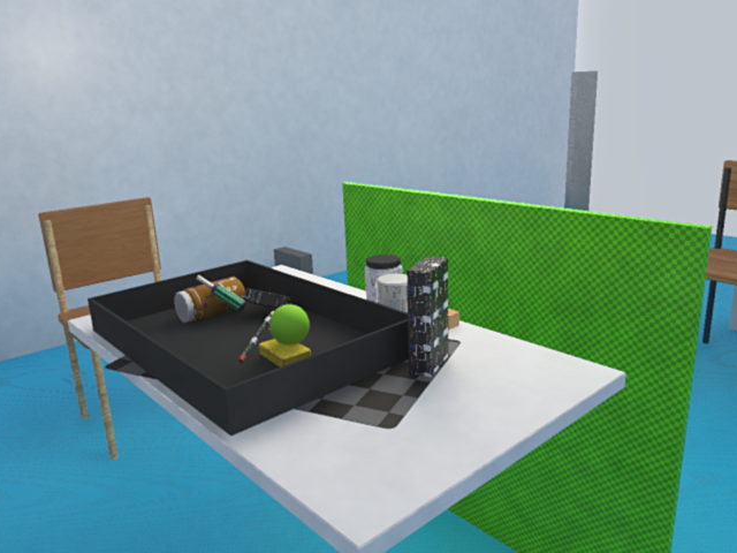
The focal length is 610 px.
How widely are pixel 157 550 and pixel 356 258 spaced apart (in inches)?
40.41

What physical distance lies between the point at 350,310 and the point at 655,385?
2.122ft

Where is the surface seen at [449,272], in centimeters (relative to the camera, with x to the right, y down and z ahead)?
(21.5, -1.1, 164.2)

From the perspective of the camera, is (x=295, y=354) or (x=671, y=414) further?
(x=671, y=414)

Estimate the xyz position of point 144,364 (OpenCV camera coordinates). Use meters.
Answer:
(-0.412, 0.162, 1.116)

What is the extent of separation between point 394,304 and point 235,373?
335mm

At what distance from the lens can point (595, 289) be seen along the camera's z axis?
4.394ft

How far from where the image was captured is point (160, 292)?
1407mm

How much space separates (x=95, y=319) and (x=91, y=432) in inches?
50.39

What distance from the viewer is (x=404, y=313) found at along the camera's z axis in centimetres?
114.3

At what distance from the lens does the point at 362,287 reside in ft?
6.34

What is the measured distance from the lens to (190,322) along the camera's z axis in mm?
1347

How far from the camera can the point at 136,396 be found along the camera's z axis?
2629 millimetres

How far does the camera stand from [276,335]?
43.37 inches

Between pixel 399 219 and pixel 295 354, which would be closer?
pixel 295 354

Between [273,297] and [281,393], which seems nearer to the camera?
[281,393]

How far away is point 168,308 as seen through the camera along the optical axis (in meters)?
1.43
